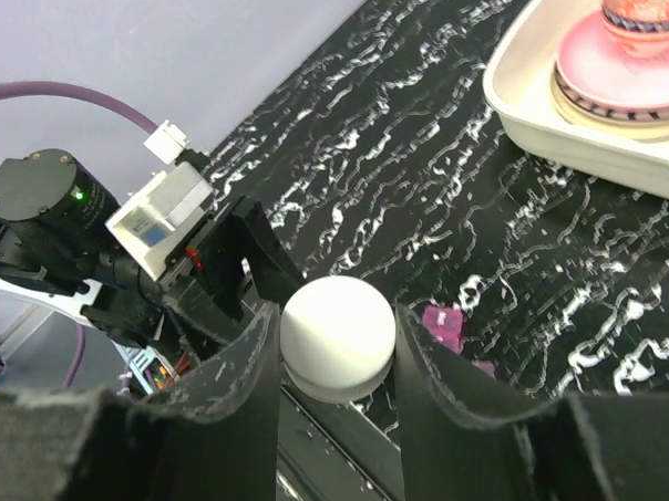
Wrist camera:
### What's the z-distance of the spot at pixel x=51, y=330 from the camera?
0.710 m.

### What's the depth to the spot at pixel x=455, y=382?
0.081 m.

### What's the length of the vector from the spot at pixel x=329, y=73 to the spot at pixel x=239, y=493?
0.795 m.

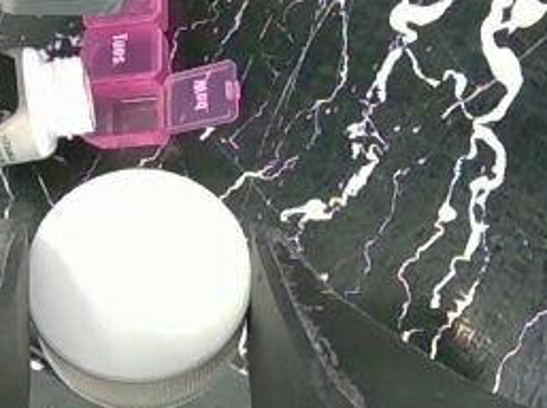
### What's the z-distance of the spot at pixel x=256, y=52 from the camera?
0.398 m.

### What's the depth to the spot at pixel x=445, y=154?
0.377 m.

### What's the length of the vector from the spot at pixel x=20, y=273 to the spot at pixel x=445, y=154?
0.280 m.

